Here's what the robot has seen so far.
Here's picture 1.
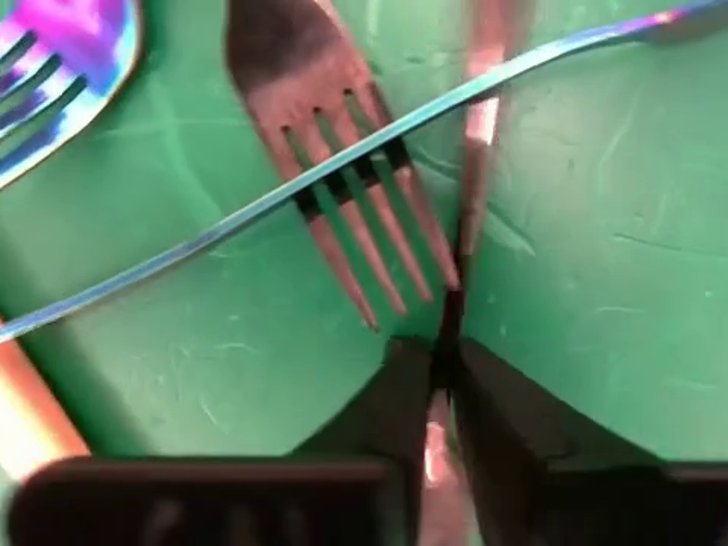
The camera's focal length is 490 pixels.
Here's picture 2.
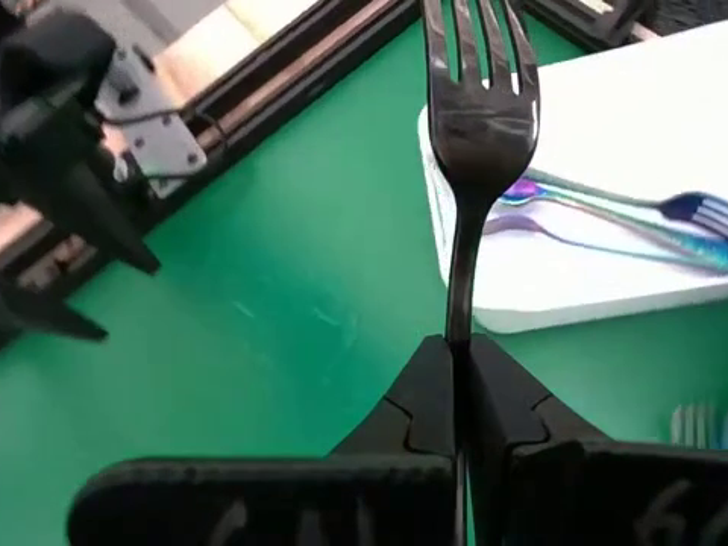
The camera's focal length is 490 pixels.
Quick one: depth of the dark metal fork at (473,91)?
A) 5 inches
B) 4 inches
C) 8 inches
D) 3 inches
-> B
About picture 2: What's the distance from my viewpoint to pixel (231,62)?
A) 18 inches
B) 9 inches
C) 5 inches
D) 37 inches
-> A
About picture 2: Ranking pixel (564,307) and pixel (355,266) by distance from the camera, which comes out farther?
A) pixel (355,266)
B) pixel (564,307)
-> A
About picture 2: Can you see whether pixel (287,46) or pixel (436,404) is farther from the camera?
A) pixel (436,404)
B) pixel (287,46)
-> B
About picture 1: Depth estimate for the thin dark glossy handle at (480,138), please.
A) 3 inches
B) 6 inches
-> A
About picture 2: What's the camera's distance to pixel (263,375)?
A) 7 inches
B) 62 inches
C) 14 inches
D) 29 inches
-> C
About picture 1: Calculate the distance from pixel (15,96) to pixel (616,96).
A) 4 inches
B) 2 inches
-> A
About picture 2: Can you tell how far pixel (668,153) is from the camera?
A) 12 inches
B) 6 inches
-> A
